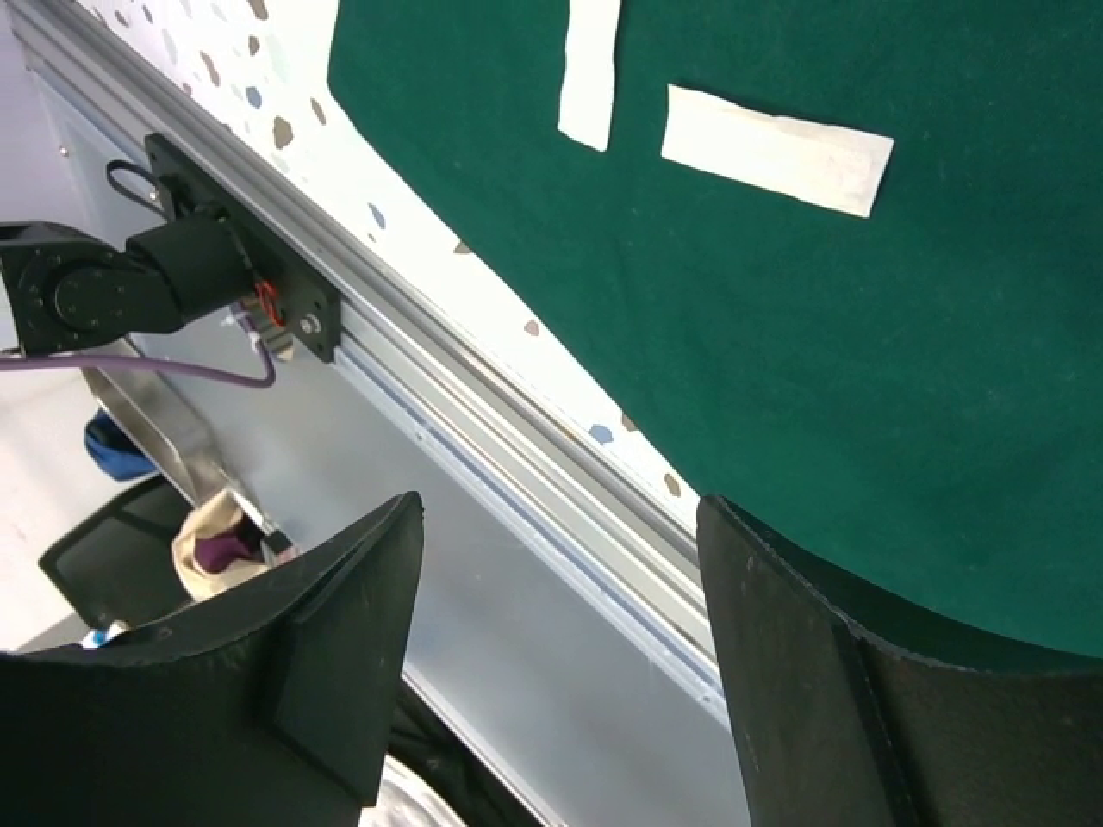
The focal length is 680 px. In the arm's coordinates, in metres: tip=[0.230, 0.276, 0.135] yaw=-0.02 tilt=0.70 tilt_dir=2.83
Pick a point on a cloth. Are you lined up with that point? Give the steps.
Cloth: pixel (828, 345)
Going straight down, the gripper lands at: (796, 295)
Gap right in the picture ≈ 0.014 m
Gap up in the picture ≈ -0.014 m
Picture right, in the arm's axes = (cos(yaw), sin(yaw)) = (cos(-0.02), sin(-0.02)) = (1.000, -0.020)
Picture up, in the arm's axes = (-sin(yaw), cos(yaw)) = (0.020, 1.000)
Move = gap right · picture right + gap up · picture up = 0.014 · (1.000, -0.020) + (-0.014) · (0.020, 1.000) = (0.014, -0.014) m
New position = tip + move = (0.230, 0.276) + (0.014, -0.014) = (0.244, 0.262) m
Distance to move = √(0.014² + (-0.014)²) = 0.01980 m
Lined up (within 0.02 m)? 0.01980 < 0.02, so yes
